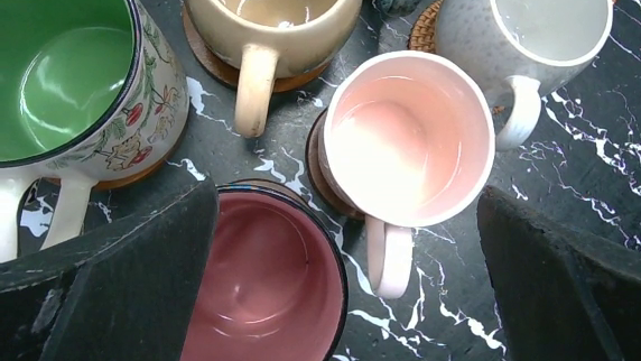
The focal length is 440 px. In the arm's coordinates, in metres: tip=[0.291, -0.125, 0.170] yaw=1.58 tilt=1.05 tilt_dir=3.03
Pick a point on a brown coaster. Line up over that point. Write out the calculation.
Brown coaster: at (315, 174)
Where the gripper would land: (305, 206)
Offset right in the image ≈ 0.005 m
Offset up in the image ≈ 0.022 m
Image right, in the arm's axes = (cos(yaw), sin(yaw)) = (cos(1.58), sin(1.58)) = (-0.009, 1.000)
Image up, in the arm's axes = (-sin(yaw), cos(yaw)) = (-1.000, -0.009)
Move = offset right * image right + offset up * image up = 0.005 * (-0.009, 1.000) + 0.022 * (-1.000, -0.009) = (-0.022, 0.005) m
New position = tip + move = (0.291, -0.125) + (-0.022, 0.005) = (0.269, -0.120) m
Distance to move = sqrt((-0.022)^2 + 0.005^2) = 0.023 m
Lined up before the move (within 0.02 m)? 0.023 >= 0.02, so no
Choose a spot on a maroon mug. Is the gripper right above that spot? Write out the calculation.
Maroon mug: at (267, 322)
Where the gripper would land: (305, 206)
Offset right in the image ≈ -0.024 m
Offset up in the image ≈ -0.071 m
Image right, in the arm's axes = (cos(yaw), sin(yaw)) = (cos(1.58), sin(1.58)) = (-0.009, 1.000)
Image up, in the arm's axes = (-sin(yaw), cos(yaw)) = (-1.000, -0.009)
Move = offset right * image right + offset up * image up = -0.024 * (-0.009, 1.000) + (-0.071) * (-1.000, -0.009) = (0.071, -0.023) m
New position = tip + move = (0.291, -0.125) + (0.071, -0.023) = (0.362, -0.148) m
Distance to move = sqrt(0.071^2 + (-0.023)^2) = 0.075 m
Lined up (within 0.02 m)? 0.075 >= 0.02, so no
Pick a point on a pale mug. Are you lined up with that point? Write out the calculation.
Pale mug: at (523, 20)
Where the gripper would land: (305, 206)
Offset right in the image ≈ 0.143 m
Offset up in the image ≈ 0.126 m
Image right, in the arm's axes = (cos(yaw), sin(yaw)) = (cos(1.58), sin(1.58)) = (-0.009, 1.000)
Image up, in the arm's axes = (-sin(yaw), cos(yaw)) = (-1.000, -0.009)
Move = offset right * image right + offset up * image up = 0.143 * (-0.009, 1.000) + 0.126 * (-1.000, -0.009) = (-0.127, 0.142) m
New position = tip + move = (0.291, -0.125) + (-0.127, 0.142) = (0.164, 0.017) m
Distance to move = sqrt((-0.127)^2 + 0.142^2) = 0.191 m
Lined up (within 0.02 m)? 0.191 >= 0.02, so no
